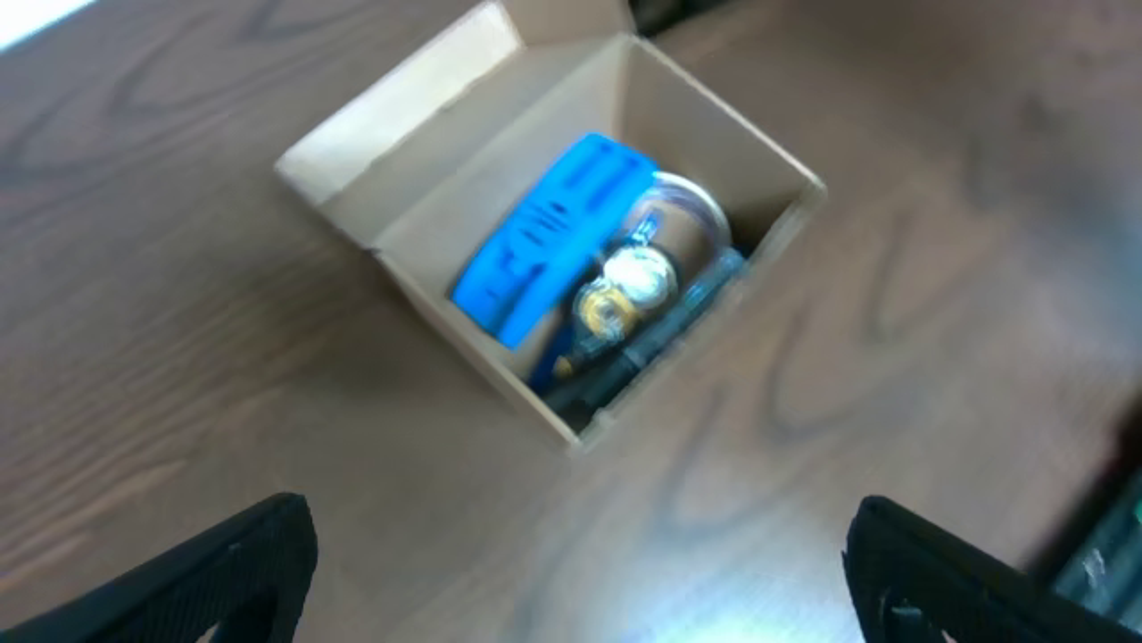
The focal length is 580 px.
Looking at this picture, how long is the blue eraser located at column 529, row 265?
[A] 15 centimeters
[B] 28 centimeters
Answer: [A] 15 centimeters
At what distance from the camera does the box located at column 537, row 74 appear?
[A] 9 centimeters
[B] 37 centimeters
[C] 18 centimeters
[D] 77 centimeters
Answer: [B] 37 centimeters
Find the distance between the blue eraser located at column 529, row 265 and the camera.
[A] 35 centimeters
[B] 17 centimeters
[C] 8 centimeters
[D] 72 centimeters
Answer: [A] 35 centimeters
